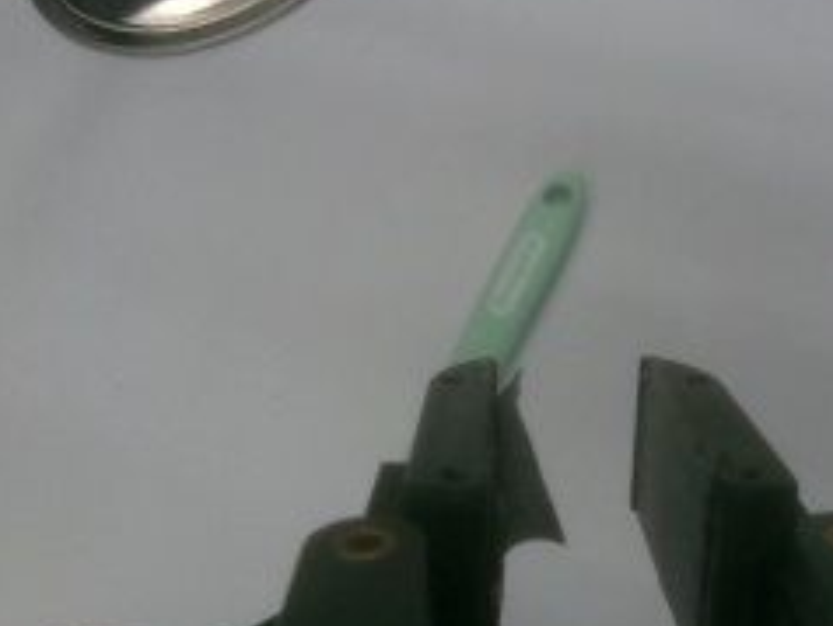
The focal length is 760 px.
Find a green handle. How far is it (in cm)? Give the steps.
Pixel: (523, 274)
Opposite edges: (499, 259), (552, 286)
Apparent span = √((552 − 499)² + (286 − 259)²) = 59 px
True span ≈ 1.6 cm
Distance = focal length × true span ÷ apparent span = 760 × 1.6 ÷ 59 = 20.6 cm
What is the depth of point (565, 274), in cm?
20.4
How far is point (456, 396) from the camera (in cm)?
9.6
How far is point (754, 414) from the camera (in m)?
0.184
